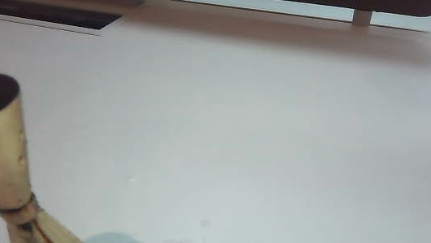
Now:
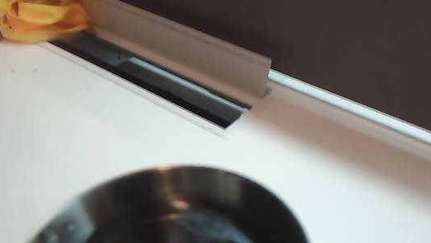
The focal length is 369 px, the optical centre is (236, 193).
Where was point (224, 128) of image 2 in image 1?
[99, 29]
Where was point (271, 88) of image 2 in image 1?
[143, 0]
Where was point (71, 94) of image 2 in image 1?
out of view
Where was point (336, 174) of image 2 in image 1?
[206, 43]
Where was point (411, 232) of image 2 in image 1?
[271, 66]
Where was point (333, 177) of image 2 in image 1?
[203, 45]
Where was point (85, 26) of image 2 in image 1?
out of view
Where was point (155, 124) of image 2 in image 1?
[32, 36]
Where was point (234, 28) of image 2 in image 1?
out of view
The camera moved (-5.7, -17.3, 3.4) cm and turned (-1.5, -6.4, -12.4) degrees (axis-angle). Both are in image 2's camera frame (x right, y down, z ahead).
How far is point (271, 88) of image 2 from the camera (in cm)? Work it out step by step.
Same point in image 1: (143, 0)
Lens distortion: small
With the camera's turn undone = (143, 0) rotated by (1.5, 6.4, 12.4) degrees = (229, -20)
Disparity in y = -20 - 88 = -108 px
Pixels from centre = -20 - 193 = -213 px
Depth = (focal length · move down - pixels from centre · move ahead) / disparity = (369 · (-17.3) - (-213) · 3.4) / (-108) = (-6383.7 - (-724.2)) / (-108) = -5659.5 / (-108) = 52.4 cm
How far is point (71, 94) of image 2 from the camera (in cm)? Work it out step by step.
Same point in image 1: out of view, so can't triangulate
Estimated depth ≈ 49.2 cm
